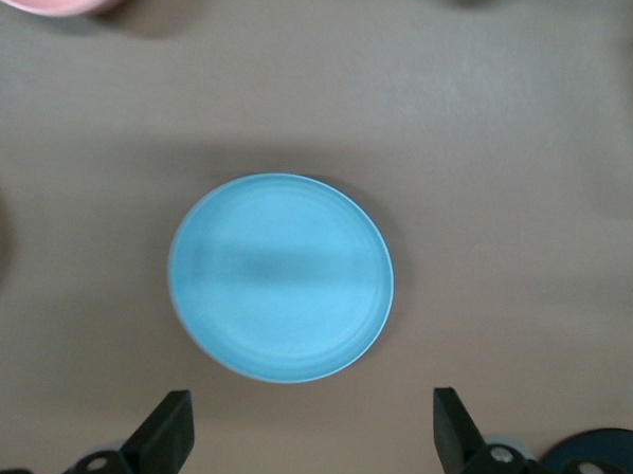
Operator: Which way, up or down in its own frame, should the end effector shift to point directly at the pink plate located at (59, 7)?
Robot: up
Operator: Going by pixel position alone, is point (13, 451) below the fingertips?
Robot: yes
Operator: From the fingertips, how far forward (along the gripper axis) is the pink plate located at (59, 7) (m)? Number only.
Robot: 0.162
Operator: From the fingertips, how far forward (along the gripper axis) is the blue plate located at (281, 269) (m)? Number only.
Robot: 0.220
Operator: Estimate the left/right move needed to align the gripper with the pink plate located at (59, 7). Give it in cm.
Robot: left by 19.4
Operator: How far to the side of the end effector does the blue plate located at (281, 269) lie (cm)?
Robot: left by 4.3
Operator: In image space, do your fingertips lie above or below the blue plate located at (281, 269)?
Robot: below
